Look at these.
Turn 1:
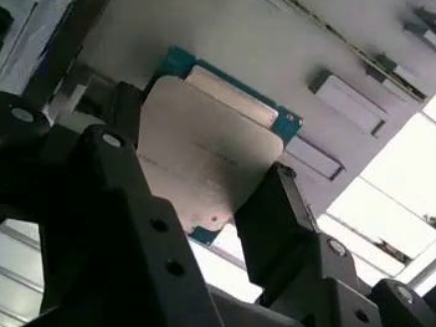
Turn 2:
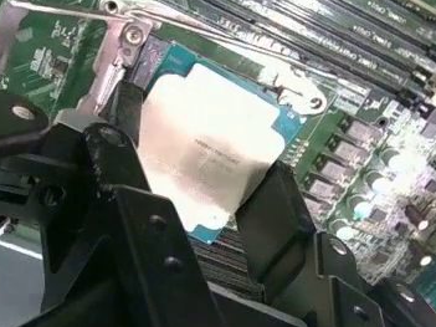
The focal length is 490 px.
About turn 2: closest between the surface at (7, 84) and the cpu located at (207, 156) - The cpu located at (207, 156).
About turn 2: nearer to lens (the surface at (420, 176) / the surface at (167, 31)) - The surface at (167, 31).
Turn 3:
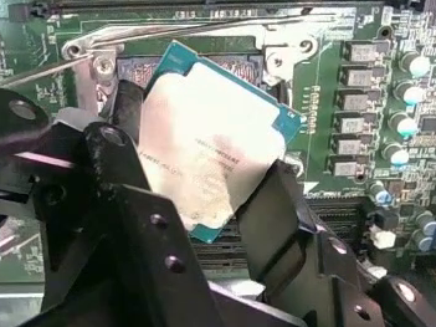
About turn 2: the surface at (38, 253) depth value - 0.23 metres.
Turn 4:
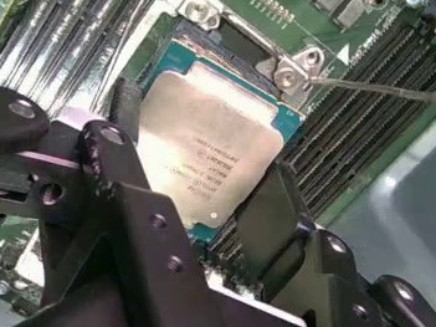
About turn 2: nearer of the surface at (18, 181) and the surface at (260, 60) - The surface at (18, 181).
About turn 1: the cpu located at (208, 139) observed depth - 0.14 metres.
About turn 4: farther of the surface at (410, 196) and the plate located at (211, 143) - The surface at (410, 196).
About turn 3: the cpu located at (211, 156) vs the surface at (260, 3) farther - The surface at (260, 3).
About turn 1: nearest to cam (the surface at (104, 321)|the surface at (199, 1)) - The surface at (104, 321).
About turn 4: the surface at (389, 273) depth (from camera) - 0.21 metres.
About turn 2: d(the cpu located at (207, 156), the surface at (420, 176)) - 0.14 metres.
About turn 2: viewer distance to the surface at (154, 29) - 0.20 metres.
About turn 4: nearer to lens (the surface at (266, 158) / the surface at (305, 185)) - The surface at (266, 158).
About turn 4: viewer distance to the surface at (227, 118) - 0.14 metres.
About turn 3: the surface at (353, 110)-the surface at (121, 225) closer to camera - The surface at (121, 225).
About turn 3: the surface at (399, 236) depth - 0.26 metres.
